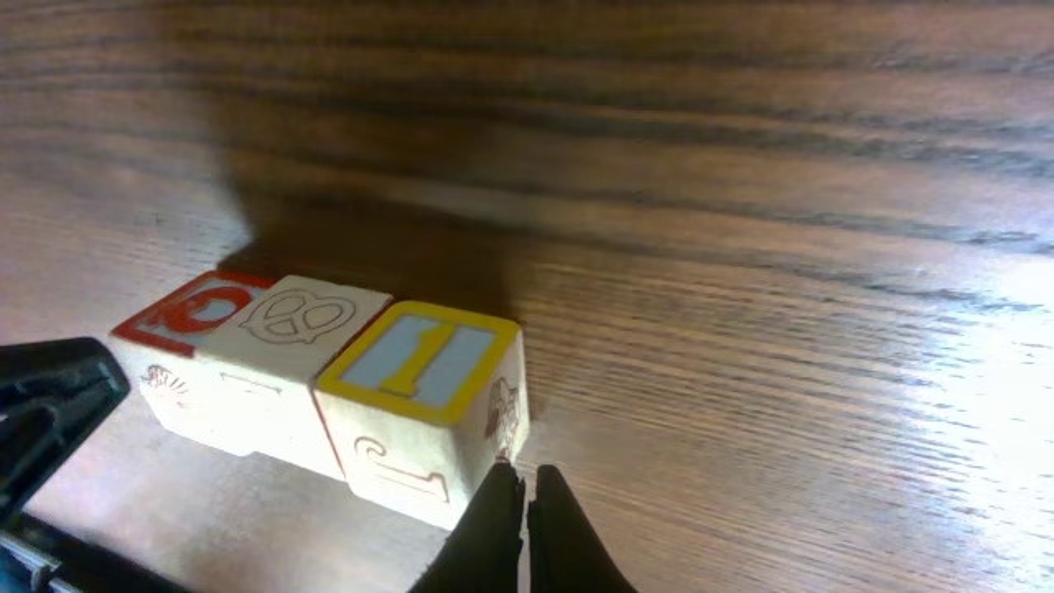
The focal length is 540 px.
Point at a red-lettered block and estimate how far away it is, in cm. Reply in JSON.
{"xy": [155, 340], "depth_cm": 11.5}
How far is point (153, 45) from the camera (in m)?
0.108
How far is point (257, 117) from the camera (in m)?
0.107
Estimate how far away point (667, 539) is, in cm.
12.8
